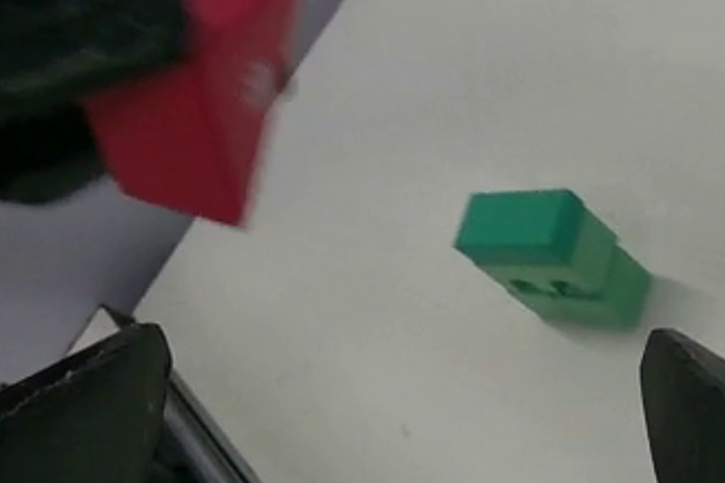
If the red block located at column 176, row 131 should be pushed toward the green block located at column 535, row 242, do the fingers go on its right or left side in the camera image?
Left
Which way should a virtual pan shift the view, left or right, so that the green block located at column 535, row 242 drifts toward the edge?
Left
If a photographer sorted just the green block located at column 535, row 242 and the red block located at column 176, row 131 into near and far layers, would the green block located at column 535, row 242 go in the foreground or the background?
The background
